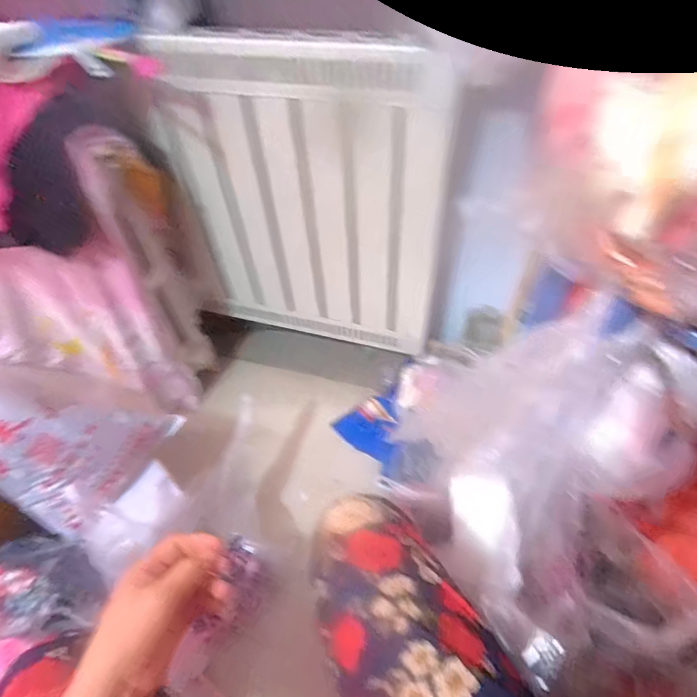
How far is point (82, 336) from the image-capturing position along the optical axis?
1056 millimetres

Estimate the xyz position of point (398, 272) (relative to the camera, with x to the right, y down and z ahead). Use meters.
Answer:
(0.100, -0.151, 0.853)

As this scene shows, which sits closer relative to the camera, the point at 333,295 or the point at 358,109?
the point at 358,109

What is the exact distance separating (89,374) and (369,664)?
1050 millimetres

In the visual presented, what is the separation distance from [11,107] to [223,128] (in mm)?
307

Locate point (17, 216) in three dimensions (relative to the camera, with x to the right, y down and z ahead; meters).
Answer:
(-0.553, -0.221, 0.717)

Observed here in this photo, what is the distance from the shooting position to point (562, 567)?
457mm

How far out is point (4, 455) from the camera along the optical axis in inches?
25.11

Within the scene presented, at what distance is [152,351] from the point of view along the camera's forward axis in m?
1.02

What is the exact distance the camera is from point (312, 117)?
0.71 metres

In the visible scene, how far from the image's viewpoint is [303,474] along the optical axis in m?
1.03

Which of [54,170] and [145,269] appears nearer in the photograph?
[54,170]

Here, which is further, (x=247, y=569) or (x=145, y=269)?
(x=145, y=269)

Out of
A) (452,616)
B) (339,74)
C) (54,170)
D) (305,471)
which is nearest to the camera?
(452,616)

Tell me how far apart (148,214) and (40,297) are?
0.36 m

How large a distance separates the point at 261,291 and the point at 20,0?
0.70 metres

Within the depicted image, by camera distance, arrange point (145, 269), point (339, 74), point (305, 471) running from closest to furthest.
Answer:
1. point (339, 74)
2. point (145, 269)
3. point (305, 471)

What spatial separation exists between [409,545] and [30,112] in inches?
32.23

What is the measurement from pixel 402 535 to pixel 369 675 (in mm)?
120

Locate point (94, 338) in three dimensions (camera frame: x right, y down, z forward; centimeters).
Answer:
(-61.6, -2.4, 104.2)

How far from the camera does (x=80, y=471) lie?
679mm

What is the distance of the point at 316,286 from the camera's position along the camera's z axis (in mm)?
982

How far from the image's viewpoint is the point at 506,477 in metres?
0.56
